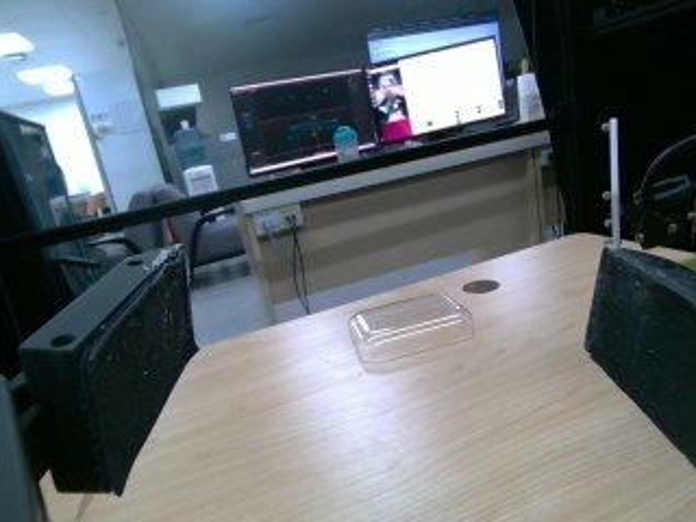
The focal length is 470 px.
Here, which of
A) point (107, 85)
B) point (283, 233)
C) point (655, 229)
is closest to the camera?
point (655, 229)

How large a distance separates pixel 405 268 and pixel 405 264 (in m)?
0.014

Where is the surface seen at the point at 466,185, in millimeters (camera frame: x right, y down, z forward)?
(376, -239, 1508)

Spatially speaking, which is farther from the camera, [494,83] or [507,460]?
[494,83]

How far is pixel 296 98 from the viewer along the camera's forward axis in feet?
4.856

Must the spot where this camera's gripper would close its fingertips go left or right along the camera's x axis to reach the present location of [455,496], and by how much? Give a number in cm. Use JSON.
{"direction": "right", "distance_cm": 6.4}

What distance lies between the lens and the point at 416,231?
1.505 metres

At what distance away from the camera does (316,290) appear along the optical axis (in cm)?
147.3

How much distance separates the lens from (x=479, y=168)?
150.4cm

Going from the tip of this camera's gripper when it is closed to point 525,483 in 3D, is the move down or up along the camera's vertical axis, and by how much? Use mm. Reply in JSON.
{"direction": "down", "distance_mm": 141}

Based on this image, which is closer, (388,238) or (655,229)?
(655,229)

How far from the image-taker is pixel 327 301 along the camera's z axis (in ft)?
4.871

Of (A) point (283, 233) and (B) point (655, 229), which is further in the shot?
(A) point (283, 233)

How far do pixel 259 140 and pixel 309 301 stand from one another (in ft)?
1.709

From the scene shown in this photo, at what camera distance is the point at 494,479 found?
32.3cm

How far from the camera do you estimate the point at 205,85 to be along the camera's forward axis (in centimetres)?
364.6

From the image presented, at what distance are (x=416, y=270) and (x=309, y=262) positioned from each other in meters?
0.350

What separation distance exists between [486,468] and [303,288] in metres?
1.152

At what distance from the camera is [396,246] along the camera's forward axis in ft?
4.926

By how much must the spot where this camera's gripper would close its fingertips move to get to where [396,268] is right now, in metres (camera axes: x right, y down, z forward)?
(0.148, 0.016, 1.404)

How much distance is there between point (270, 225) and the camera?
54.44 inches

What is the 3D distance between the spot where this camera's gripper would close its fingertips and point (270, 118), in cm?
143.2

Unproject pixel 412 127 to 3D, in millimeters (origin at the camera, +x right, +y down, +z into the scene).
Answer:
(232, -486, 1716)

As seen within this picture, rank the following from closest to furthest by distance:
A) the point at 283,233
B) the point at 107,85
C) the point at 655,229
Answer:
the point at 655,229 → the point at 283,233 → the point at 107,85

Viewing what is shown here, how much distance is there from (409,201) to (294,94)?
0.492 metres

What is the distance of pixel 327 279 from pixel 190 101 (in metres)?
2.767

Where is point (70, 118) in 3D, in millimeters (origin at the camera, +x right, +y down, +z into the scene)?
(-2081, -1070, 3489)
